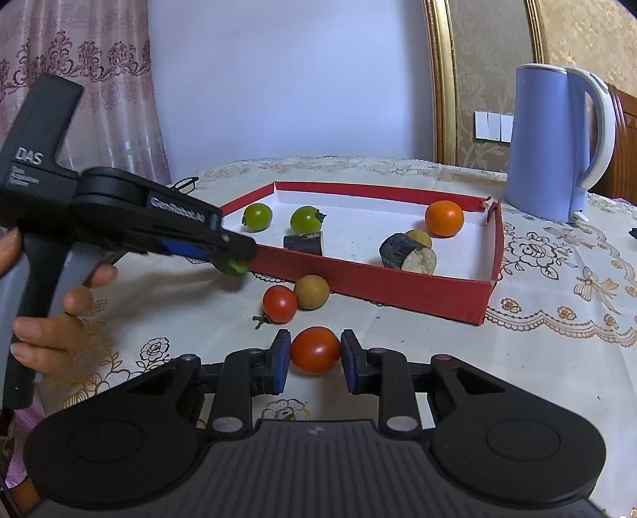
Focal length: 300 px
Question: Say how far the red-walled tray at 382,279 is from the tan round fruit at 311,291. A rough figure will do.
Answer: 5cm

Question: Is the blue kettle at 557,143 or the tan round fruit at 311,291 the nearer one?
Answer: the tan round fruit

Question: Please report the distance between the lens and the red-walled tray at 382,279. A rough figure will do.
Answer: 20cm

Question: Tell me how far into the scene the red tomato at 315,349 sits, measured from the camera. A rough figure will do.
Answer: 12cm

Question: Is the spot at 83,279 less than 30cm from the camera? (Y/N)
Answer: Y

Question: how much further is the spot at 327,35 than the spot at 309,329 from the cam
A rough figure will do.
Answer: 69cm

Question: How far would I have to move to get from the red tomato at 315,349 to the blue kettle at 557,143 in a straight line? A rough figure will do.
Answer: 42cm

